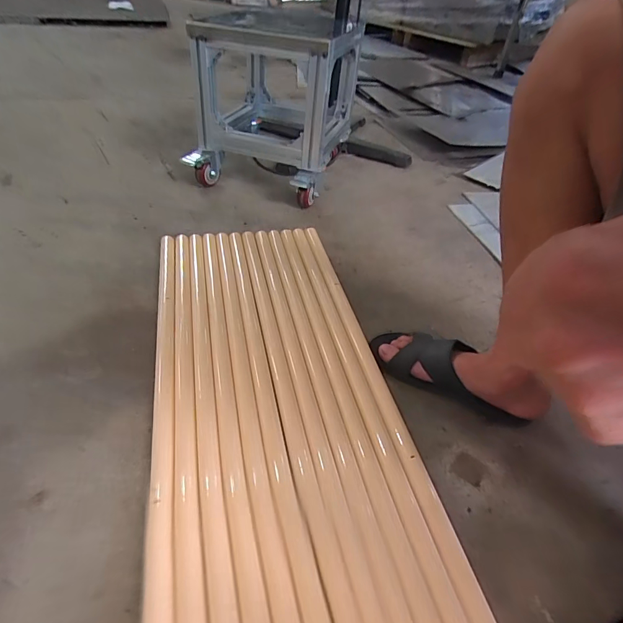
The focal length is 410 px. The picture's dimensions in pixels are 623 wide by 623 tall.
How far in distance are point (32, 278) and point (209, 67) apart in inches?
22.49

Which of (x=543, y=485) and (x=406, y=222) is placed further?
(x=406, y=222)

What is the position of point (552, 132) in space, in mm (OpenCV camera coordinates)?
(204, -152, 353)

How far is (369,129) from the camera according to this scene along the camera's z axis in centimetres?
149.7

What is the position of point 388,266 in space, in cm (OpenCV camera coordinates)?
(16.3, -9.7, 87.4)

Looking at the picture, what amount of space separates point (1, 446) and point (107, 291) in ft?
1.04

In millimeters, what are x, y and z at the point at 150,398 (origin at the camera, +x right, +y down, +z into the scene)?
(-230, 124, 569)

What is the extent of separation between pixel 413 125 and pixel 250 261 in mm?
1104

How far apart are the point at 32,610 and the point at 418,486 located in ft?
1.39

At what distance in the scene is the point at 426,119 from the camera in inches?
63.25

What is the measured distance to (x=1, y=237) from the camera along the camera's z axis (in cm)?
80.0

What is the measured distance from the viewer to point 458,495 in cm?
52.2

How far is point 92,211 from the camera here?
2.968ft

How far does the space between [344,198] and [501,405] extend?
651 millimetres

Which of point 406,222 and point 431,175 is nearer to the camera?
point 406,222

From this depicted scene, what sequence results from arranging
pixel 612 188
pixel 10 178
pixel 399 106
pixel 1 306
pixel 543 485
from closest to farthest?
1. pixel 612 188
2. pixel 543 485
3. pixel 1 306
4. pixel 10 178
5. pixel 399 106

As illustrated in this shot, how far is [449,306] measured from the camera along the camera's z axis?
0.83 meters

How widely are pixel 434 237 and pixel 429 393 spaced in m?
0.49

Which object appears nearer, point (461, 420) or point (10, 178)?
point (461, 420)

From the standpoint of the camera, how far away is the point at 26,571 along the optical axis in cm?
40.2

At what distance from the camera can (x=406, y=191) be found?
3.709 ft

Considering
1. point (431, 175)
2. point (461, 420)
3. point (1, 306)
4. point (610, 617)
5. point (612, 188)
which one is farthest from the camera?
point (431, 175)

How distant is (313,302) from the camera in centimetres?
72.9
